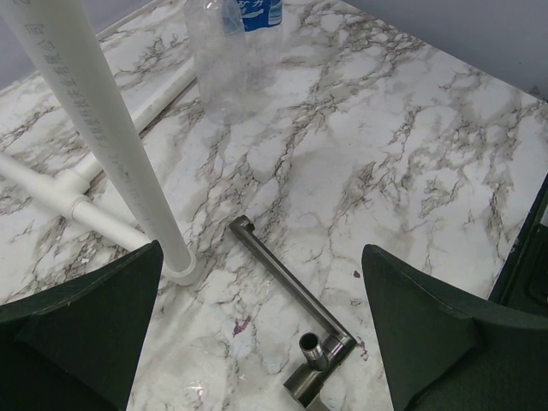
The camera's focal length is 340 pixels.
- Tool tip moves 32 in along its heading. Still short of the blue label afterwards?
= no
- How far are the fingers' ends from the bottle at 214,21, in inches? Number only.
= 12.2
- gripper has to go right for the blue label?
= no
